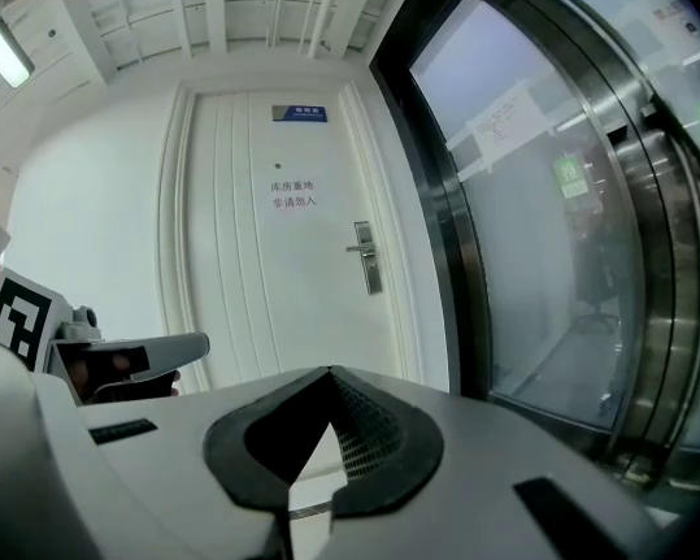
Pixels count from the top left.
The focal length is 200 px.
**Question:** is the point at (292,328) closer than 40 cm to the camera
a: No
b: Yes
**Answer:** a

**Question:** the depth at the point at (383,264)?
a: 162.3 cm
b: 300.4 cm
c: 87.7 cm
d: 556.0 cm
**Answer:** c

**Question:** Estimate depth: the point at (386,286).
a: 42.8 cm
b: 88.4 cm
c: 20.7 cm
**Answer:** b

**Question:** Depth estimate for the point at (182,372), please.
a: 77.3 cm
b: 36.9 cm
c: 53.4 cm
**Answer:** c

